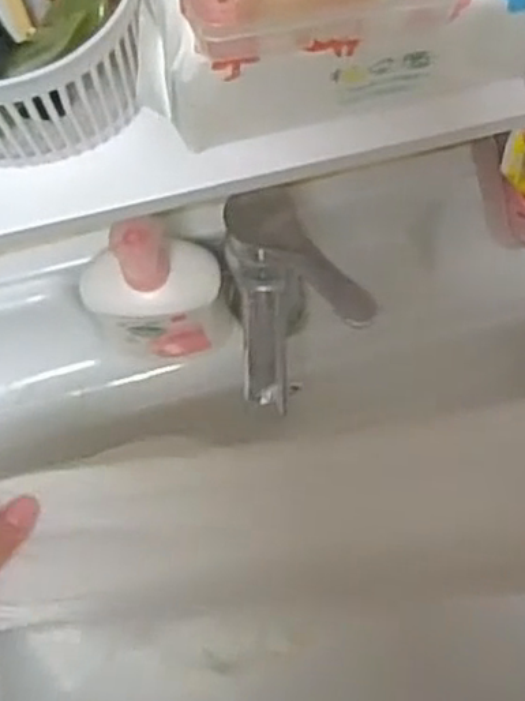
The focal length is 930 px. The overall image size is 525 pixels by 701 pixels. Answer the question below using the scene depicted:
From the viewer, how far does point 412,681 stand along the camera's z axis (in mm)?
777

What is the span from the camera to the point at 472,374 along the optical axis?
78.9 centimetres

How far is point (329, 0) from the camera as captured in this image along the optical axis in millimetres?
306

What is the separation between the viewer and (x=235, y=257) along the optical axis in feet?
2.012

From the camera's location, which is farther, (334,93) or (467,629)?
(467,629)

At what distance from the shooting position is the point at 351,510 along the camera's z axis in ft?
1.624

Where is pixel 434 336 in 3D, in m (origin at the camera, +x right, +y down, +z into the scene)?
(0.145, -0.015, 0.779)

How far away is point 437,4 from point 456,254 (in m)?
0.439

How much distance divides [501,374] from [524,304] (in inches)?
2.66

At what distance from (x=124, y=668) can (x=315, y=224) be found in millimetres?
367

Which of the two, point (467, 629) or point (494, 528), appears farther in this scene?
point (467, 629)

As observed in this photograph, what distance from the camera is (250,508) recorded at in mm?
506

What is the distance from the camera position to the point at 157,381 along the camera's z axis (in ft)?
2.415

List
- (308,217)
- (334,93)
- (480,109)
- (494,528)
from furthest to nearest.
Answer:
(308,217) → (494,528) → (480,109) → (334,93)

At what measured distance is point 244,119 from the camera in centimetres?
36.3

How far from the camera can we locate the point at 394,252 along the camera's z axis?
29.21 inches

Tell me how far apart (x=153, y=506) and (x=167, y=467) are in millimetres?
27

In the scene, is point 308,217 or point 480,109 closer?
point 480,109

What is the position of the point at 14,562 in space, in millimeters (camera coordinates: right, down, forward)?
(-129, 108, 515)

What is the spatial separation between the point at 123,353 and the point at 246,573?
26.8cm

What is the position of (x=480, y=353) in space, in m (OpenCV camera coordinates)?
(0.184, 0.000, 0.779)

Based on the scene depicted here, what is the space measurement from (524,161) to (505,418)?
9.21 inches

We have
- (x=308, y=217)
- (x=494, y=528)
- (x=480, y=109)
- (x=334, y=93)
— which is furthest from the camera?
(x=308, y=217)
